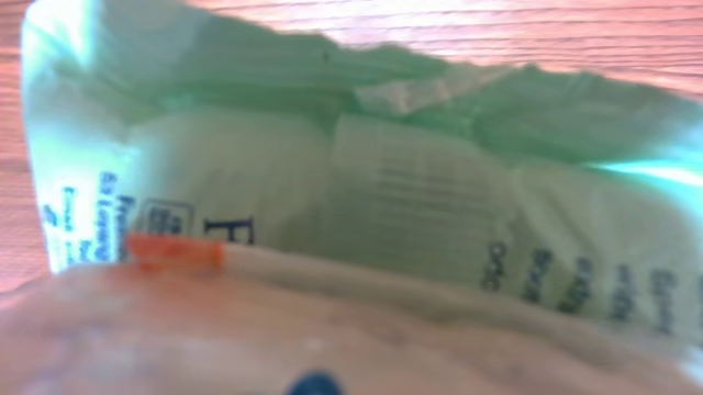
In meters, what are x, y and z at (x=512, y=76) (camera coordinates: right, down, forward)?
(0.102, -0.078, 0.226)

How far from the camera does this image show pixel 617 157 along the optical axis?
0.228 m

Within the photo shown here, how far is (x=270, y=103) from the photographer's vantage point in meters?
0.229

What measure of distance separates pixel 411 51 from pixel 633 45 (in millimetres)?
145

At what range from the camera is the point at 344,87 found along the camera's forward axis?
23.0 cm

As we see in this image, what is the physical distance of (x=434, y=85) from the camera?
0.231 metres

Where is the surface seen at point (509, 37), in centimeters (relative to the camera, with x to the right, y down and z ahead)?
(10.0, -10.3, 22.7)

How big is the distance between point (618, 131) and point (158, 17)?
29.8cm

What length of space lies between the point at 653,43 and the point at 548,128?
88 mm

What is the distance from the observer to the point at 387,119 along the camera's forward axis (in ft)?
0.756

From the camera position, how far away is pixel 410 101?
230 millimetres

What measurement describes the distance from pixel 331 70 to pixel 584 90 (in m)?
0.164

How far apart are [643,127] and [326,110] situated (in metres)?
0.205

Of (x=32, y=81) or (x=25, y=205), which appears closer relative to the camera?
(x=32, y=81)

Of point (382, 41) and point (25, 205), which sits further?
point (25, 205)

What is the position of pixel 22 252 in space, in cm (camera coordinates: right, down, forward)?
(-24.1, 4.0, 25.7)

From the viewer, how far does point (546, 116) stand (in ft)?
0.755

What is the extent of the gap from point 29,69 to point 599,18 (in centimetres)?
35.0

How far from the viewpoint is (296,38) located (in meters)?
0.223

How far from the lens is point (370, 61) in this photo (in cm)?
22.8
